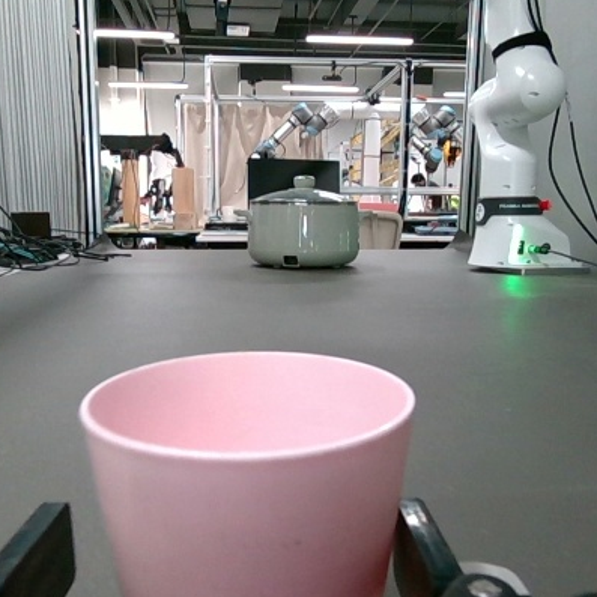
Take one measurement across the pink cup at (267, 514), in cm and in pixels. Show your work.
Real span ≈ 6.2 cm
Edges: (104, 514), (396, 514)
Span in pixels = 396 - 104 = 292 px
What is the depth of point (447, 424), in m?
0.342
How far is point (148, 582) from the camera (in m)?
0.116
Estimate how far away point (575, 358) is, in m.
0.487
